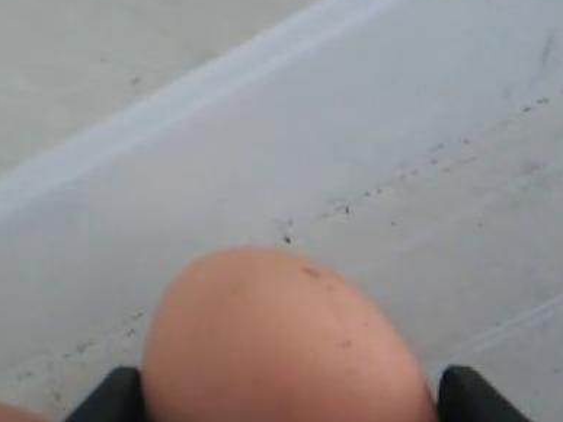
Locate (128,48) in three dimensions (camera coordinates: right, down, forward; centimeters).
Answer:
(-3.7, -3.9, 17.7)

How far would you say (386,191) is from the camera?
150mm

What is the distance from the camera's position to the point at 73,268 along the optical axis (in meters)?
0.160

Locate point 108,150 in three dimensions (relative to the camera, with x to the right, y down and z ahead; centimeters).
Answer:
(-4.0, -1.4, 16.9)

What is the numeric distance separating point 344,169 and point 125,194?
0.164 feet

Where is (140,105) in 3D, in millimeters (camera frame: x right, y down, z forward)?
(-33, -25, 171)

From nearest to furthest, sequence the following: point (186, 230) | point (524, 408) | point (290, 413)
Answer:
point (290, 413)
point (524, 408)
point (186, 230)

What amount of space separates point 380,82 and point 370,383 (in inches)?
3.19

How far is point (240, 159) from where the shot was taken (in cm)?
16.0

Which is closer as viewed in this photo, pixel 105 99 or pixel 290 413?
pixel 290 413

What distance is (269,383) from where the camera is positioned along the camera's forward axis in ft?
0.314

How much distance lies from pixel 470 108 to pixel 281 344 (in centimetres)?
7.8

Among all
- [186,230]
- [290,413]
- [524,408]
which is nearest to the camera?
[290,413]

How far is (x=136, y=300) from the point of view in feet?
0.505

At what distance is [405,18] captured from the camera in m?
0.163

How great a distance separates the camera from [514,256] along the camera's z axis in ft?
0.459

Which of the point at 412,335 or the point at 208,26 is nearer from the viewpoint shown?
the point at 412,335

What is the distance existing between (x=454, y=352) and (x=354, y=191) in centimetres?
3.9

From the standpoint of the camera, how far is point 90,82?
0.176 meters

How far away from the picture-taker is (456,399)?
0.105 m

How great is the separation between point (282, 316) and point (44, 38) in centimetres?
11.8

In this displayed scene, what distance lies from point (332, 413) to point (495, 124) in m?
0.080

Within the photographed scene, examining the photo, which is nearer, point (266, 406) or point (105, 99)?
point (266, 406)
